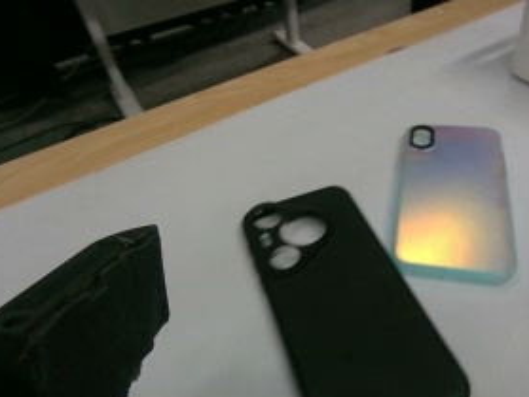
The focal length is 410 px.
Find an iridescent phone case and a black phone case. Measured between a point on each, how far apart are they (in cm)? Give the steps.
Iridescent phone case: pixel (454, 202), depth ~ 28.3 cm
Black phone case: pixel (355, 323), depth ~ 21.6 cm
Offset across the image ~ 9.9 cm
Depth offset = 28.3 - 21.6 = 6.7 cm
Total distance = sqrt(offset across the image**2 + depth offset**2) = sqrt(9.9**2 + 6.7**2) = 12.0 cm
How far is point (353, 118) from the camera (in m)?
0.359
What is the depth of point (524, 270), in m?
0.246
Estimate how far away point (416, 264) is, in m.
0.249
